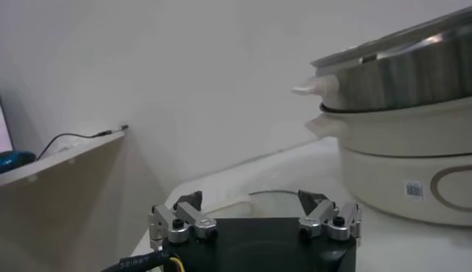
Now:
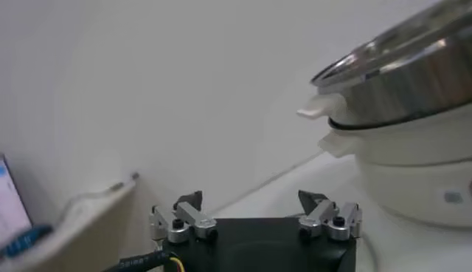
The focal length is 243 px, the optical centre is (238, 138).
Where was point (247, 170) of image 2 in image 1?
[235, 144]
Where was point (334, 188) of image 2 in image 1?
[313, 174]
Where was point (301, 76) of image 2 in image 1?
[306, 63]
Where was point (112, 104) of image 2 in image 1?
[114, 51]
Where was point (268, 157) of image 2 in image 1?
[257, 136]
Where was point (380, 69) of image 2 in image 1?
[378, 54]
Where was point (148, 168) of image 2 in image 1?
[139, 122]
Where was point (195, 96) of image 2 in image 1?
[198, 60]
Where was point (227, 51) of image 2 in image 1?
[239, 21]
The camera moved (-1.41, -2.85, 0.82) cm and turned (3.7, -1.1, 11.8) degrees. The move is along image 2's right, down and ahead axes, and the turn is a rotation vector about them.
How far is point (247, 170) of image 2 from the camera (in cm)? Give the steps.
In image 1: (235, 144)
Lens distortion: small
With the camera's turn undone = (235, 144) rotated by (-3.7, 1.1, -11.8) degrees = (243, 160)
Disparity in y = 160 − 170 = -10 px
Pixels from centre = 160 − 138 = 22 px
Depth = (focal length × move down − pixels from centre × move ahead) / disparity = (243 × (-2.85) − 22 × 0.82) / (-10) = (-692.55 − 18.04) / (-10) = -710.59 / (-10) = 71.1 cm
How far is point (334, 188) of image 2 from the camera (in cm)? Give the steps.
In image 1: (313, 174)
Lens distortion: small
With the camera's turn undone = (313, 174) rotated by (-3.7, 1.1, -11.8) degrees = (326, 173)
Disparity in y = 173 − 188 = -15 px
Pixels from centre = 173 − 138 = 35 px
Depth = (focal length × move down − pixels from centre × move ahead) / disparity = (243 × (-2.85) − 35 × 0.82) / (-15) = (-692.55 − 28.7) / (-15) = -721.25 / (-15) = 48.1 cm
